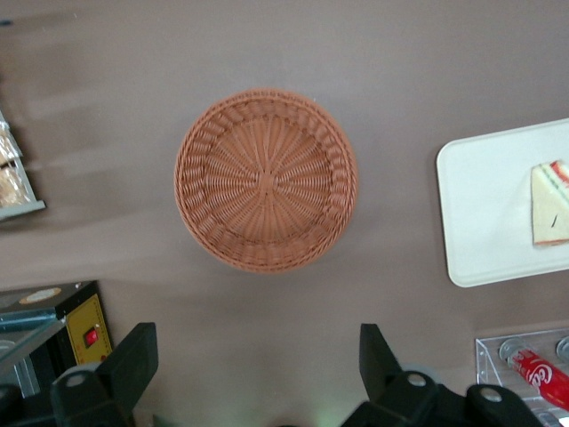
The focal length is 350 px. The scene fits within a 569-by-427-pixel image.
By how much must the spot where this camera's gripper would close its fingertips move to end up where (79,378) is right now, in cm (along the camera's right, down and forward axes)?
(-5.2, -0.3, -5.8)

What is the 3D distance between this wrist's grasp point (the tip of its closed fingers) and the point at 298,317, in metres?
0.507

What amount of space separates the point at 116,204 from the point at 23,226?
179 millimetres

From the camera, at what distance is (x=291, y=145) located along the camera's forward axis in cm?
57.7

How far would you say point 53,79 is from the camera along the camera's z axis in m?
0.574

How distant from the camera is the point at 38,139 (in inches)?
23.33

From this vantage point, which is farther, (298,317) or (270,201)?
(298,317)

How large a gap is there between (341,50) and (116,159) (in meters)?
0.424

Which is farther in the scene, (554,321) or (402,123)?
(554,321)

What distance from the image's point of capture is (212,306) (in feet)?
2.129

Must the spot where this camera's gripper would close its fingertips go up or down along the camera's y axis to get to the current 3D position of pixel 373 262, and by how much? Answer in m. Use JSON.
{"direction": "down", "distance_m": 0.029}

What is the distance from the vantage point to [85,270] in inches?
25.12

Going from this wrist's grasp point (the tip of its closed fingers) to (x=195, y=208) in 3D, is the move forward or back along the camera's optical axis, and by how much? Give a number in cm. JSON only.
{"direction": "forward", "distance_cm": 41.2}

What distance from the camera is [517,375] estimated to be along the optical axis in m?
0.663

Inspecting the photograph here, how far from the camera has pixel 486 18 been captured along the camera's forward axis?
549 millimetres

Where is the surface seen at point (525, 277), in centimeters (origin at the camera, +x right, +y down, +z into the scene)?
(44.0, 10.9, 63.1)

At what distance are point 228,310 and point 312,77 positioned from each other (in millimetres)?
440

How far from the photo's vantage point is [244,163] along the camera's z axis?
585 mm

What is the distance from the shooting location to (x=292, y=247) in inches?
23.48

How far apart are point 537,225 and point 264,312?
0.515 meters

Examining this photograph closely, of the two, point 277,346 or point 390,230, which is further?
point 277,346

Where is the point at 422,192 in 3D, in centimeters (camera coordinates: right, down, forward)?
(23.8, -4.5, 60.3)

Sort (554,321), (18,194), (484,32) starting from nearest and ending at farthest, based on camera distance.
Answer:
(484,32) < (18,194) < (554,321)

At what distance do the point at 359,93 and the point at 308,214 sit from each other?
0.219 meters

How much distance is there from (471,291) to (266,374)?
0.423 meters

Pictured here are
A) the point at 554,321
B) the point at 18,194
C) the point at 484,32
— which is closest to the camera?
the point at 484,32

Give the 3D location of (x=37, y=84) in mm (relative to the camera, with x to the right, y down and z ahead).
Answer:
(-418, -225, 575)
